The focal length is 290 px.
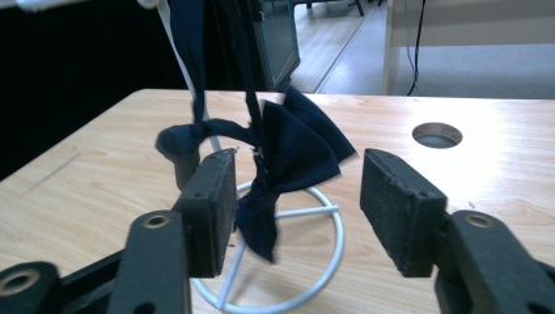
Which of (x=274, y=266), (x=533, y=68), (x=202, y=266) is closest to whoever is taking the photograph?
(x=202, y=266)

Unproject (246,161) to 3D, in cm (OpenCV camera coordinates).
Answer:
(-3.6, 0.6, 33.6)

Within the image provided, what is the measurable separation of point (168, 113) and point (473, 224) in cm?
47.4

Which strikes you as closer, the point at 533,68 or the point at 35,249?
the point at 35,249

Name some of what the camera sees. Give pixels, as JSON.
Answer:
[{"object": "bow tie", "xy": [293, 151]}]

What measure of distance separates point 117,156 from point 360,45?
85.34 inches

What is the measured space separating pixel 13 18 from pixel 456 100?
47.89 inches

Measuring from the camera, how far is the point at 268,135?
0.454ft

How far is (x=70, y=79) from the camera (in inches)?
41.01

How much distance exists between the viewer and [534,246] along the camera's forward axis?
7.93 inches

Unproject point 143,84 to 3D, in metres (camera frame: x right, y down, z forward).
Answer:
(-0.623, -0.338, 1.322)

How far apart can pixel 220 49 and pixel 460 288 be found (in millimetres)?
1354

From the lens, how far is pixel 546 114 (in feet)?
0.999

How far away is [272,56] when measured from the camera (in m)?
1.619

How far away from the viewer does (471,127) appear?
31.1 cm

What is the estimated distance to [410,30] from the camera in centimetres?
121.7

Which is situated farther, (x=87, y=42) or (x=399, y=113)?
(x=87, y=42)

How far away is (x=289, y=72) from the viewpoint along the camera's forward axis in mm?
1935
